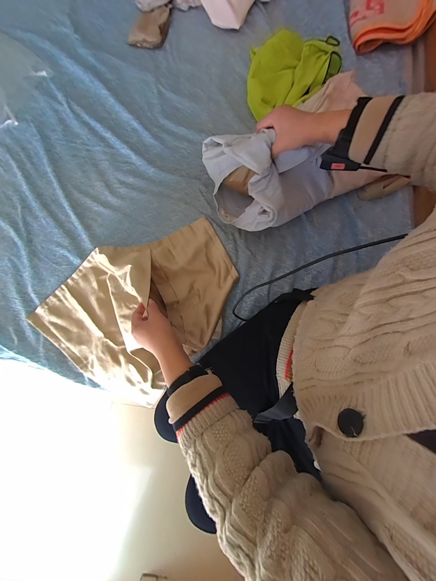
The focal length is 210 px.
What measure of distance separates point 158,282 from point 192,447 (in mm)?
419

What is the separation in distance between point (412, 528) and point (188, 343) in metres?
0.380

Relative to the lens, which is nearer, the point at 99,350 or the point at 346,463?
the point at 346,463

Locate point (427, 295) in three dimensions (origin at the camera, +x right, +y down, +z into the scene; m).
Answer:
(0.185, 0.005, 0.185)

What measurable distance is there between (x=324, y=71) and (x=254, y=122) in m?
0.272

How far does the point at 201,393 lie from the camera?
0.951 feet

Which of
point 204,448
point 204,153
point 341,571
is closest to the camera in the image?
point 341,571

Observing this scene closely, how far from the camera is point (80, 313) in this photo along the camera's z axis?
0.575 metres

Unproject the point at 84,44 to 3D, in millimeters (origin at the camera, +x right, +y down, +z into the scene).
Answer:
(-449, -827, 703)

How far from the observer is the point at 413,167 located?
12.84 inches

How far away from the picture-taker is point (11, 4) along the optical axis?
0.713 metres

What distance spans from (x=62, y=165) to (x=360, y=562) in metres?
0.958

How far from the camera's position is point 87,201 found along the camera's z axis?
626 millimetres

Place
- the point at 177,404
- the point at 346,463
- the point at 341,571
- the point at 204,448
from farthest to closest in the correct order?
the point at 177,404 > the point at 204,448 > the point at 346,463 > the point at 341,571

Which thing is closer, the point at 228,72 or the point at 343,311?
the point at 343,311

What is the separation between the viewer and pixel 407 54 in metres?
0.673

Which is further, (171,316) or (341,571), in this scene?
(171,316)

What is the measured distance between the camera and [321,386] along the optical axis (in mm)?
257

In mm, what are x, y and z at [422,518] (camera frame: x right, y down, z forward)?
(131, 146, 134)

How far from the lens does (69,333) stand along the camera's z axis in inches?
22.21

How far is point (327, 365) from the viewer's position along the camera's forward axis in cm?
24.3

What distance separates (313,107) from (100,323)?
2.710 feet

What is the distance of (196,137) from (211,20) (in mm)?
451
